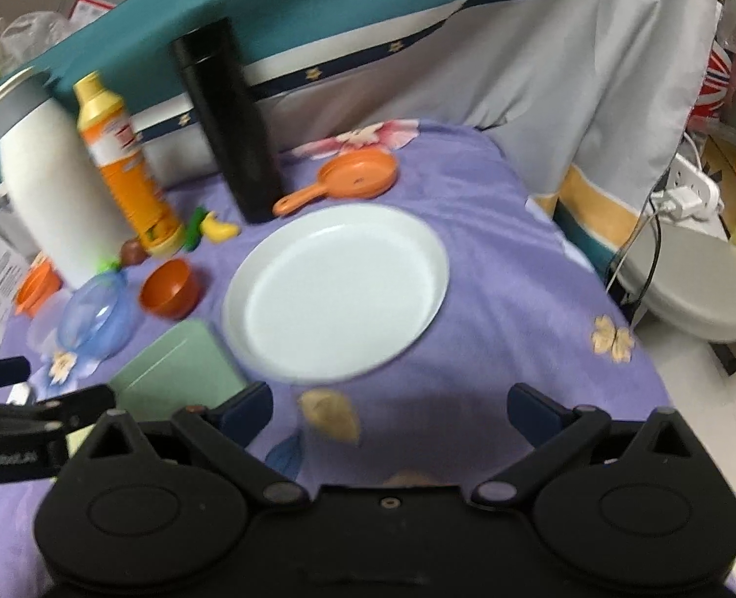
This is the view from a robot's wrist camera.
Depth-wise, which is further back, the spot at pixel [489, 174] or the purple cloth at [478, 249]? the spot at pixel [489, 174]
Camera-to-white plate at [336, 288] range? about 306 mm
Checking: how far is the purple cloth at [478, 249] from the white plate at [336, 288]? about 128 mm
Which lies at the greater depth: the spot at pixel [274, 102] or the spot at pixel [499, 101]? the spot at pixel [499, 101]
What's the z-distance of the spot at pixel [127, 256] from the camera? about 394 mm
Estimate the depth separation of the spot at pixel [478, 144] relative to the spot at pixel [190, 54]. about 175 mm
The spot at pixel [625, 542] is how far from the camera? about 34 mm
